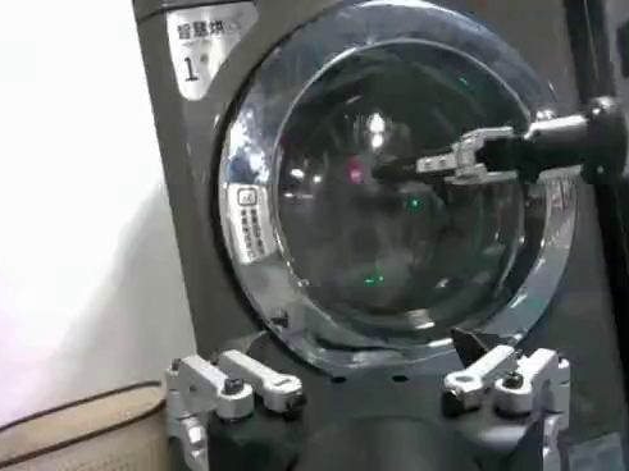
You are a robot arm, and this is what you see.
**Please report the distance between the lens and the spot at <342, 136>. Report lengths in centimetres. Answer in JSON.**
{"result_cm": 63.5}

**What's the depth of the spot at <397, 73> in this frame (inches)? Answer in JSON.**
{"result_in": 23.9}

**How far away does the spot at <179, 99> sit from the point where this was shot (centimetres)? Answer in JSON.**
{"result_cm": 58.1}

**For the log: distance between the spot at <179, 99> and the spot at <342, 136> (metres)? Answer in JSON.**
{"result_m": 0.233}

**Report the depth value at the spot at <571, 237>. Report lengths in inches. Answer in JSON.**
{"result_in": 23.7}

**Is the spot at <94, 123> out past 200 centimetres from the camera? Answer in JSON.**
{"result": false}

